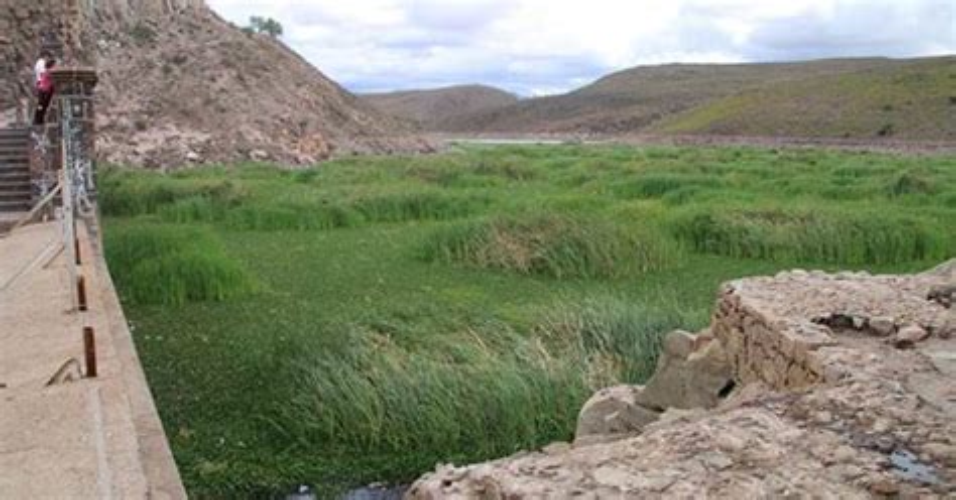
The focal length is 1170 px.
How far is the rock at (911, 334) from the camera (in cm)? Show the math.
Endpoints: (894, 344), (924, 327)
True size ≈ 20.9 cm
Size in pixels = sqrt((924 - 894)^2 + (344 - 327)^2) = 34 px
Depth = focal length * true size / size in pixels = 1170 * 20.9 / 34 = 719.2 cm
